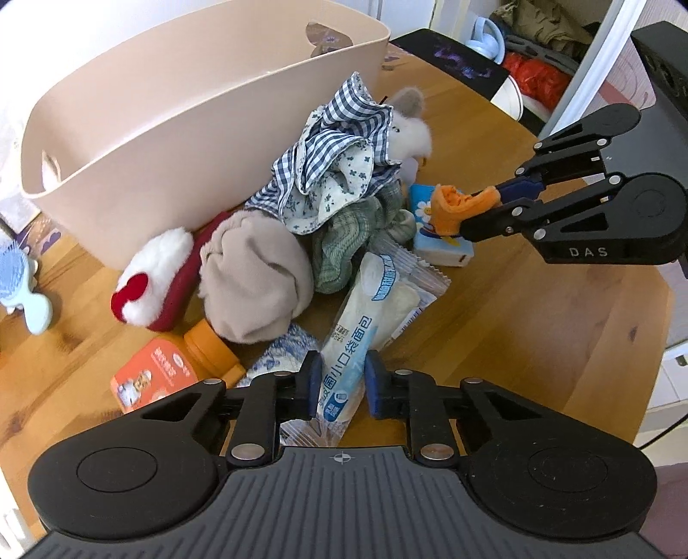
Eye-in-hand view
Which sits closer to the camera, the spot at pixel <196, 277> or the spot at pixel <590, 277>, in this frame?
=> The spot at pixel <196, 277> is nearer the lens.
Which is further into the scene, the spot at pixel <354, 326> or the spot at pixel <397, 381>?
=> The spot at pixel <354, 326> is deeper.
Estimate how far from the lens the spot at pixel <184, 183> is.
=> About 17.3 cm from the camera.
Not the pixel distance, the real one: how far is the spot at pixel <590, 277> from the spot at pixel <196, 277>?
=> approx 38.7 cm
